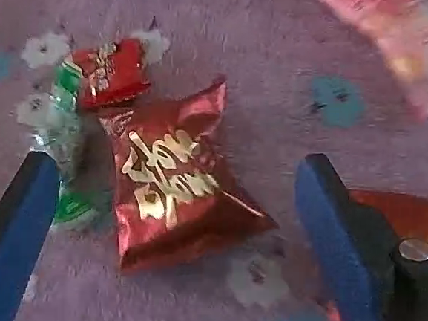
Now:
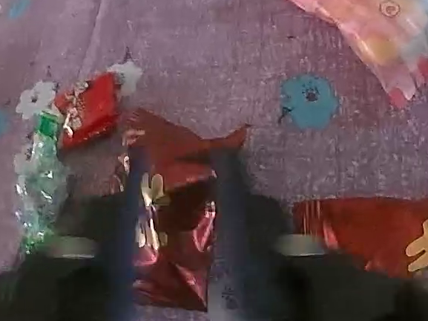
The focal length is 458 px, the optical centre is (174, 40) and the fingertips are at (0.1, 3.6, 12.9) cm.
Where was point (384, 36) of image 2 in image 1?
[416, 57]
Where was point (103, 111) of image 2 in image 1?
[133, 77]
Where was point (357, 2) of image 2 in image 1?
[396, 22]
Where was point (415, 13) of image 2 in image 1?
out of view
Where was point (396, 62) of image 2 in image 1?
[423, 82]
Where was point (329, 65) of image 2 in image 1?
[359, 72]
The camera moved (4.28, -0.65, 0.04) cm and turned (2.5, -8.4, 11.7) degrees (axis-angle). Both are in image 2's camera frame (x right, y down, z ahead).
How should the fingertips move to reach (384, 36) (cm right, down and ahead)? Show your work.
Same point in image 1: (416, 57)
Lens distortion: too large to triangulate
Estimated depth: about 13.9 cm
Right of the camera: about 6.9 cm
Down from the camera: about -0.2 cm
From the fingertips = (right, down, depth) - fingertips = (6.9, -0.2, 13.9) - (0.1, 3.6, 12.9) = (6.8, -3.8, 1.0) cm
Would the fingertips close on that exact spot? no
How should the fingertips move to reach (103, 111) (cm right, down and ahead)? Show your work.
Same point in image 1: (133, 77)
Lens distortion: small
With the camera's turn undone = (133, 77) rotated by (-2.5, 8.4, -11.7) degrees = (210, 98)
Shift in x = 210 - 103 = 107 px
Pixels from centre = 210 - 174 = 36 px
Depth = (focal length * move right - pixels from centre * move ahead) / shift = (458 * 4.28 - 36 * 0.04) / 107 = (1960.24 - 1.44) / 107 = 1958.8 / 107 = 18.3 cm
Right of the camera = (x - centre x) * depth / focal length = (103 - 174) * 18.3 / 458 = -2.8 cm
Down from the camera = (y - centre y) * depth / focal length = (111 - 40) * 18.3 / 458 = 2.8 cm
From the fingertips = (right, down, depth) - fingertips = (-2.8, 2.8, 18.3) - (0.1, 3.6, 12.9) = (-2.9, -0.8, 5.4) cm
Would the fingertips close on that exact spot? no
